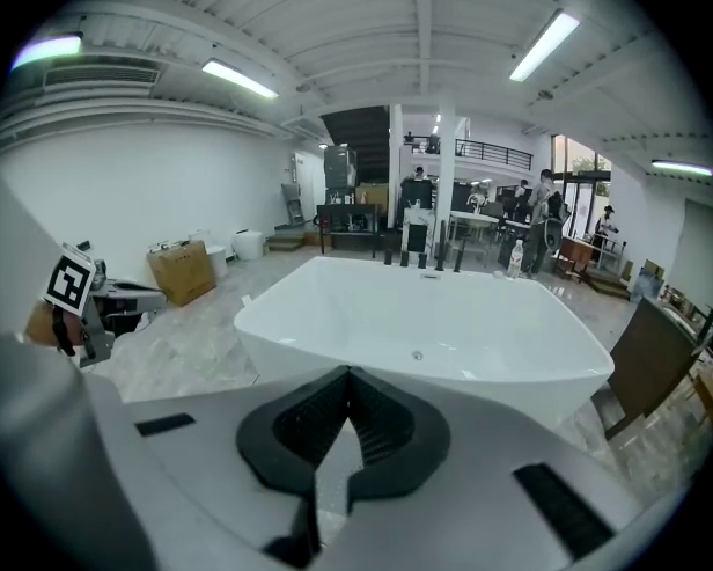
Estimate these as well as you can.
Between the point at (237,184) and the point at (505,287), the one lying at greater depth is the point at (237,184).
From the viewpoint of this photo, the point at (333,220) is 3.49 metres away.
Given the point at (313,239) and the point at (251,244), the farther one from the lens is the point at (313,239).
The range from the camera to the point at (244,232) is 3.08 metres.
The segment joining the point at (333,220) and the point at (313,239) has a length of 0.64 metres.
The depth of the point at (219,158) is 2.27 metres.
